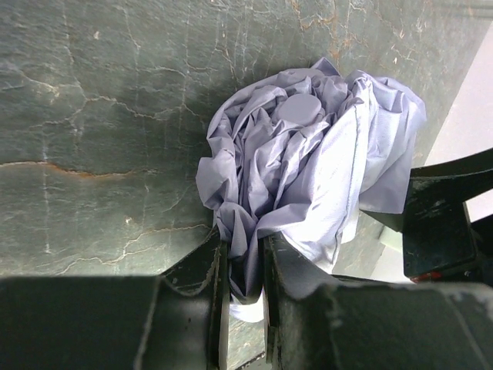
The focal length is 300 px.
State whether the umbrella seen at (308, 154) appears left or right of the gripper. -> My answer: right.
How far to go forward till I'm level with the umbrella? -> Still 1.0 cm.
